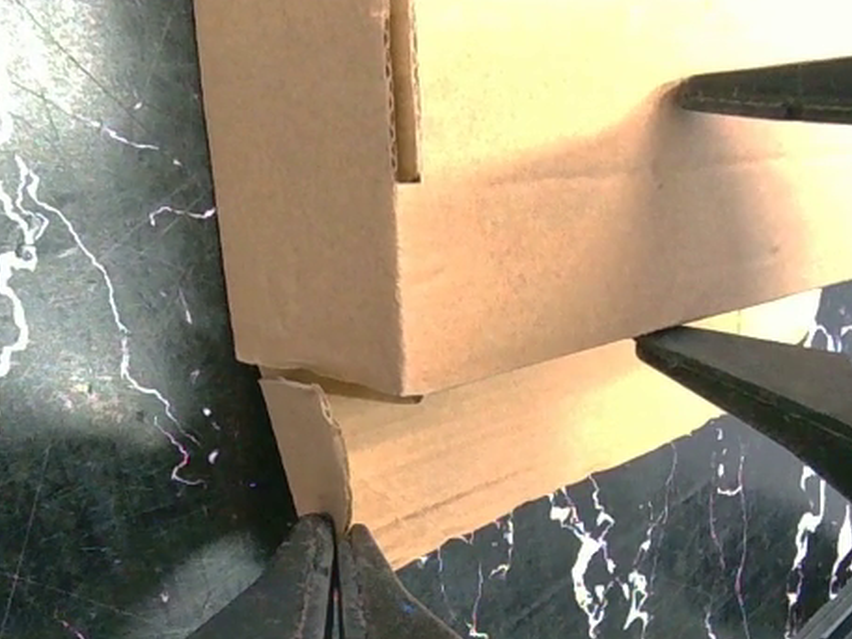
Q: OK, so which way does the box at (485, 215) need to be slid to line up with the gripper, left or right in this view?
A: left
Q: Which way does the box at (485, 215) need to move relative to the camera to reach the thin cardboard at (409, 466), farther or closer?
A: farther
Q: In the image, should the thin cardboard at (409, 466) move up or down to reach the box at (485, 215)?
A: up
Q: Keeping the gripper still, would the thin cardboard at (409, 466) need to go left to be in line with it? Yes or no?
A: yes
